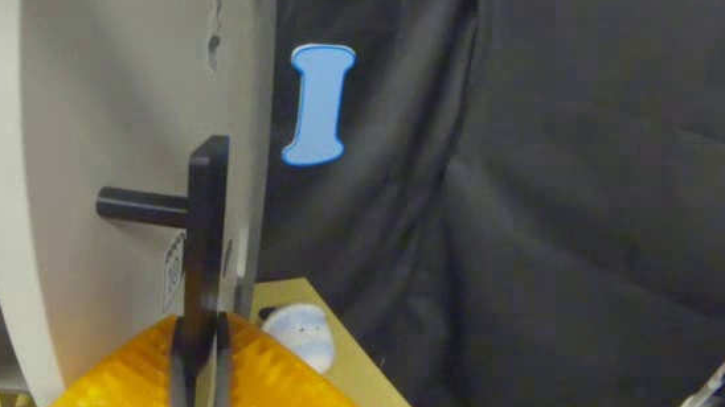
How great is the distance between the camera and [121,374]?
0.303 ft

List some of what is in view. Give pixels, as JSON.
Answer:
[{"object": "pale grey cabinet door", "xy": [90, 95]}]

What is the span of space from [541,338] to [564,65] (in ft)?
1.955

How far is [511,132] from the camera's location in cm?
84.2

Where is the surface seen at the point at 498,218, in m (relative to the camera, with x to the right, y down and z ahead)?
(0.284, 0.041, 0.868)

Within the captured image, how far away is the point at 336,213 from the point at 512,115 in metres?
0.423

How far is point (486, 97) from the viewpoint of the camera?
0.871m

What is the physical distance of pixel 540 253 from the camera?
814mm

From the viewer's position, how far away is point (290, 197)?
81.4 cm

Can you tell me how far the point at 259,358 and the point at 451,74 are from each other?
867 mm

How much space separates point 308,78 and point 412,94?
21.0cm

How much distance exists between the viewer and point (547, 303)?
0.805m

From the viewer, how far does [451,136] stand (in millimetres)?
929

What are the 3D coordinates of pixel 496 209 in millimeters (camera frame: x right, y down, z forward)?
(282, 21, 873)

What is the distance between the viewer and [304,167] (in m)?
0.802
